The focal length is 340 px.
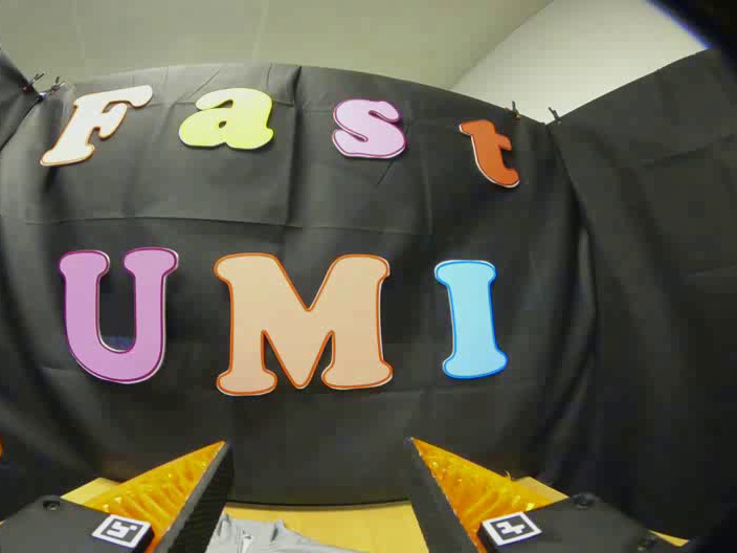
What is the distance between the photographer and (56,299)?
47.6 centimetres

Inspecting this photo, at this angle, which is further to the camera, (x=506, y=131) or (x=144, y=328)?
(x=506, y=131)

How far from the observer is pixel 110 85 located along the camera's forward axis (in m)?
0.581

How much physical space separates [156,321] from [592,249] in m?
1.209

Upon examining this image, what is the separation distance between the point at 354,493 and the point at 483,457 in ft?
1.034

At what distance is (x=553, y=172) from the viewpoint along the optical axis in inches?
40.41

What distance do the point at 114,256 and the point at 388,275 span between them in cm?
60.9

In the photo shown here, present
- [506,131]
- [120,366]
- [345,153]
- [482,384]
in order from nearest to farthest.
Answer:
[120,366] → [482,384] → [345,153] → [506,131]

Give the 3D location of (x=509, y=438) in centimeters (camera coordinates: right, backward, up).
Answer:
(36.1, -68.1, -43.1)

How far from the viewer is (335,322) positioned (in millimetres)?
683

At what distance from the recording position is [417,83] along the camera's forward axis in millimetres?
1010

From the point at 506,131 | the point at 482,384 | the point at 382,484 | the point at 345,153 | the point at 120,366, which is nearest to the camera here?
the point at 120,366

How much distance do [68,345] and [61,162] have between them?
1.643 feet

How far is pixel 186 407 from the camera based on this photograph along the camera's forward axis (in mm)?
572

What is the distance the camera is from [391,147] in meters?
0.869

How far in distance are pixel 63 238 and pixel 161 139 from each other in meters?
0.355

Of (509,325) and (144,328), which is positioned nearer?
(144,328)

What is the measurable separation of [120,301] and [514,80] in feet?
7.261

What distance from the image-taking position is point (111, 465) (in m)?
0.477

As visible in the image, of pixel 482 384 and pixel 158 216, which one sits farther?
pixel 482 384

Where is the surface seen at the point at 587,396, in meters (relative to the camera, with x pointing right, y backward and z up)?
(0.638, -0.744, -0.356)

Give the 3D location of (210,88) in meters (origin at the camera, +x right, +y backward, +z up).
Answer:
(-0.406, -0.723, 0.611)

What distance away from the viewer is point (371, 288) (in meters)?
0.725
